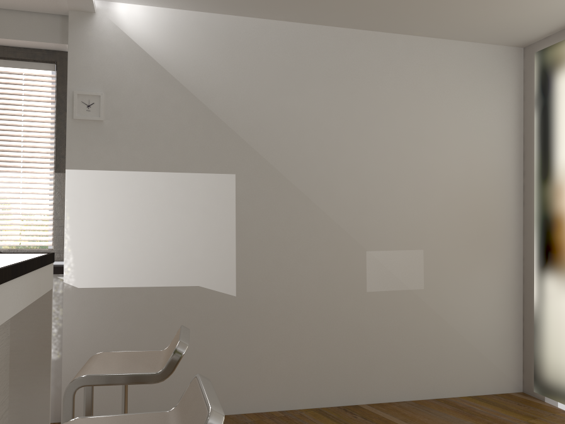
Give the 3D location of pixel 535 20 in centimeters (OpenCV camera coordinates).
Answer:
(177, -134, 389)

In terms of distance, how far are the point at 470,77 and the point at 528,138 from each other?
26.7 inches

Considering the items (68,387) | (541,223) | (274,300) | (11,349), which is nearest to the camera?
(68,387)

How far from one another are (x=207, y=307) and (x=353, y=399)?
4.17ft

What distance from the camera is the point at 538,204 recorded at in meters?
4.23

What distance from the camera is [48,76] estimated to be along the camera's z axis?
3869mm

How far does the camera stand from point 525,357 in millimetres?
4366

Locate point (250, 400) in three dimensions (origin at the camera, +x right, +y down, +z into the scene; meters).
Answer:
(-0.22, 1.30, 3.85)

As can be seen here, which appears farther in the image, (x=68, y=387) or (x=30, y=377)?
(x=30, y=377)

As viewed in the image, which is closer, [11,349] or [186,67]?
[11,349]

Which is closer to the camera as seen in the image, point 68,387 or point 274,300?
point 68,387

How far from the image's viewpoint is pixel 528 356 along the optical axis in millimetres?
4339

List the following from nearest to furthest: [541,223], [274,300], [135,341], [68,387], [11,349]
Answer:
[68,387]
[11,349]
[135,341]
[274,300]
[541,223]

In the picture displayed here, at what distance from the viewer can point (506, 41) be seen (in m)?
4.32

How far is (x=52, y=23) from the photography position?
371 centimetres

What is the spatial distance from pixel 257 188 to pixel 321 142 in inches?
23.0

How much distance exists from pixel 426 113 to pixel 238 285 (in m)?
1.93

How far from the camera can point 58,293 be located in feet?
12.1

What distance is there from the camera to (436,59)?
4275 millimetres

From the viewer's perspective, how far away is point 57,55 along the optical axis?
3.86 m

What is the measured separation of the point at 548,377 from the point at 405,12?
2.83 m

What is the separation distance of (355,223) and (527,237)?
1.44 meters

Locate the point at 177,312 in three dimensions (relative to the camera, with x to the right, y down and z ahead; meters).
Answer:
(-0.70, 0.67, 3.75)
